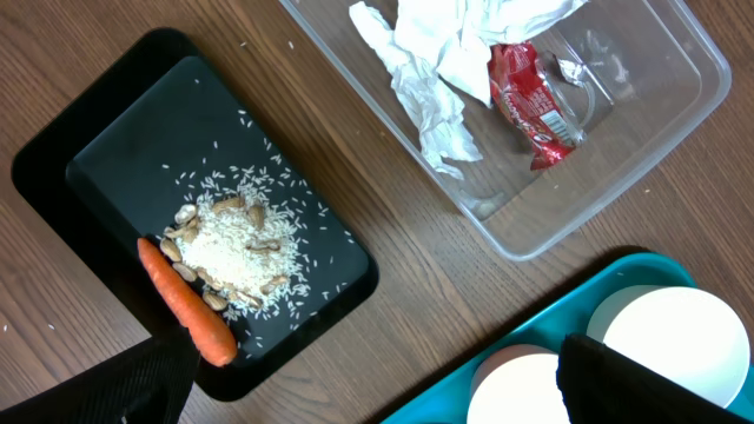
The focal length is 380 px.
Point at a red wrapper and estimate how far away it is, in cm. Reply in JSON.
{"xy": [522, 94], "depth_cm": 30.9}
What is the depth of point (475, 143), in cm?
33.2
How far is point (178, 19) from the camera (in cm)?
32.4
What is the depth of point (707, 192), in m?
0.340
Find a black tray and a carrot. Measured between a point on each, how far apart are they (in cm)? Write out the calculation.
Black tray: at (158, 107), depth ≈ 32.9 cm
Carrot: at (213, 339), depth ≈ 32.6 cm
Offset in the image plane ≈ 20.6 cm
Depth offset = 32.9 - 32.6 = 0.3 cm
Distance = √(offset in the image plane² + depth offset²) = √(20.6² + 0.3²) = 20.6 cm
